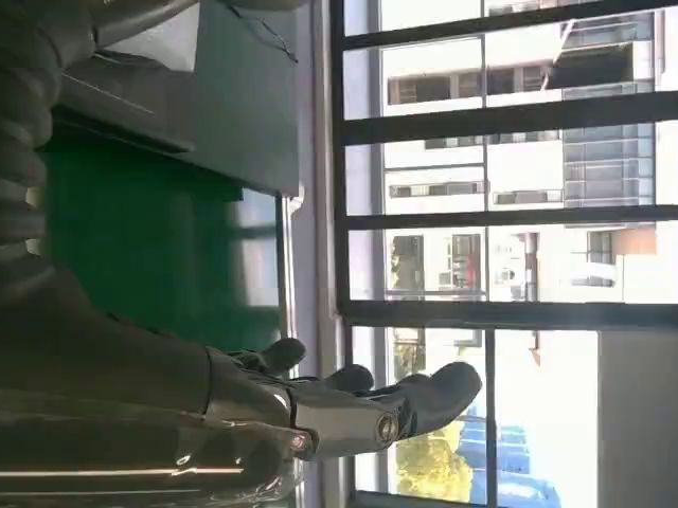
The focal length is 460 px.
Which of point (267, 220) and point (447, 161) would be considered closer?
point (267, 220)

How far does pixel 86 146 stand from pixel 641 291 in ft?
9.156

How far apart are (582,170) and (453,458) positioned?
74.21 inches

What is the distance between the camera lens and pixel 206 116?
51.3 centimetres

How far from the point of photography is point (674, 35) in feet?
7.282

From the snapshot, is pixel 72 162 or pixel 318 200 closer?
pixel 72 162

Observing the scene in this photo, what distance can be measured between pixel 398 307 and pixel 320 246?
0.601 m

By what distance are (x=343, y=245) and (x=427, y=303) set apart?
0.628 meters

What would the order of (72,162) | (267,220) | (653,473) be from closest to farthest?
(72,162) → (267,220) → (653,473)

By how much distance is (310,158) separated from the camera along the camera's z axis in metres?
2.705

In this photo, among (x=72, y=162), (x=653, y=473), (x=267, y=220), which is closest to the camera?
(x=72, y=162)

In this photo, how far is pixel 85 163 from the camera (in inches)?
16.68

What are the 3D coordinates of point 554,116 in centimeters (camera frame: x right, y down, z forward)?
(115.5, -73.5, 239.8)

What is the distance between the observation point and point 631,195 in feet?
8.077

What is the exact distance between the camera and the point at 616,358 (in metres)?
2.319

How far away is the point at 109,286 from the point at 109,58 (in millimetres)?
210

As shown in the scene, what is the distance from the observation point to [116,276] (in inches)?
17.96

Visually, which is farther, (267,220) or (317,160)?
(317,160)

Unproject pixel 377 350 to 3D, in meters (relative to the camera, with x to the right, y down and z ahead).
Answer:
(0.272, 0.674, 3.174)

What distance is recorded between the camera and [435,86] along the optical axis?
3.030 meters

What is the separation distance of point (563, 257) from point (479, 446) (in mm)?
1231

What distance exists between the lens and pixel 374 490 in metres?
3.005

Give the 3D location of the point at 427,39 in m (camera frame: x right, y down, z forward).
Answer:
(0.543, -1.311, 2.775)
